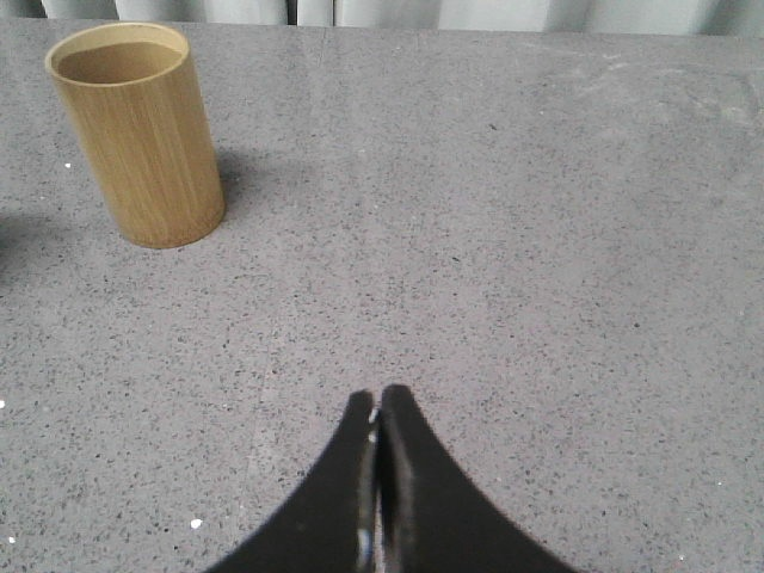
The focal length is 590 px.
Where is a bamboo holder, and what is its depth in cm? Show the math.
Location: (112, 106)
Edges: (87, 158), (202, 107)
Apparent size = √((202 − 87)² + (158 − 107)²) = 126 px
Actual size ≈ 7.7 cm
Depth = focal length × actual size / apparent size = 590 × 7.7 / 126 = 36.1 cm
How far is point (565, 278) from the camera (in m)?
0.411
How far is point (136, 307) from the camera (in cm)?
38.6
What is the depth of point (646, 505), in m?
0.302
